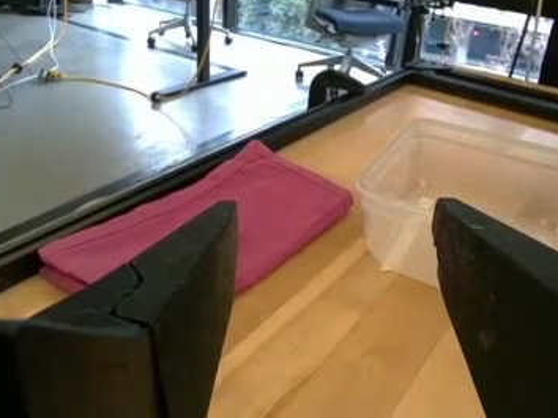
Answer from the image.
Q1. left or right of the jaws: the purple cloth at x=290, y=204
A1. Left.

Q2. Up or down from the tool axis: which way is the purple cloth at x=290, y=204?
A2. Down.

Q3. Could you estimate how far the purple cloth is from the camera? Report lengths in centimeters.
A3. 43.1 cm.

